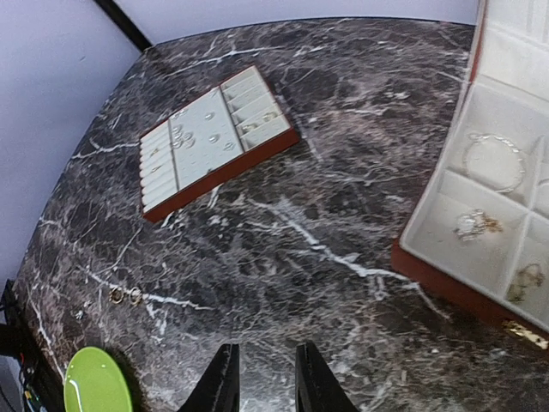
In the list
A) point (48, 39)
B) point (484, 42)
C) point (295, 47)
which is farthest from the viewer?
point (48, 39)

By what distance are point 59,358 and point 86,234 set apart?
210 mm

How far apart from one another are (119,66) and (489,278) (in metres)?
0.87

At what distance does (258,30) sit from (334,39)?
6.48 inches

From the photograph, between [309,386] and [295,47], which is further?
[295,47]

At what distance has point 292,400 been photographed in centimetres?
21.4

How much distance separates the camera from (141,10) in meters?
0.58

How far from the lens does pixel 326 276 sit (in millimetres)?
251

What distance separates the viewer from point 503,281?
15.9cm

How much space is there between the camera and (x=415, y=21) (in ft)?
1.10

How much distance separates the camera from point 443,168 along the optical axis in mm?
193

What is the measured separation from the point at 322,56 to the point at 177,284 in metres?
0.35

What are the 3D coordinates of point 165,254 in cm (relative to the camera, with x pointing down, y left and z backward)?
(5.7, 12.0, -33.3)

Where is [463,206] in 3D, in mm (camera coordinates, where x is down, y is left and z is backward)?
(0, -173, -218)

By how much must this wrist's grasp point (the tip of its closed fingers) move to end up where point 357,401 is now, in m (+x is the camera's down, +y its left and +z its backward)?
(0.105, -0.073, -0.100)

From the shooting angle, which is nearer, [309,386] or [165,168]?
[309,386]

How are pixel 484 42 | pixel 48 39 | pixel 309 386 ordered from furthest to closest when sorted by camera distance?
1. pixel 48 39
2. pixel 484 42
3. pixel 309 386

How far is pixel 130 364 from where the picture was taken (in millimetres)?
288

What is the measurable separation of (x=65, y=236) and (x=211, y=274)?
13.65 inches

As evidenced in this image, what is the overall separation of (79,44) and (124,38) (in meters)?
0.14

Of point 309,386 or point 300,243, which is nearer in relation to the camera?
point 309,386

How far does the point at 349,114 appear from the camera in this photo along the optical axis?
1.025 ft

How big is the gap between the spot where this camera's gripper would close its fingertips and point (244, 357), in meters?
0.18

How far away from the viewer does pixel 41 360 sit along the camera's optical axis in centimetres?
35.5

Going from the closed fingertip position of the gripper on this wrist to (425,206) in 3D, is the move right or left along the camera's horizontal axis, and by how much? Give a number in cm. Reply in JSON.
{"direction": "right", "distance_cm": 11.1}

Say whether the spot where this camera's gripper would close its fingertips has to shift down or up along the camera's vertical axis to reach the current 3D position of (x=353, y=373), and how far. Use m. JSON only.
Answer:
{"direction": "down", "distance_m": 0.083}

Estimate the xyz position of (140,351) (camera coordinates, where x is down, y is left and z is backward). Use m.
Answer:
(0.168, 0.146, -0.291)
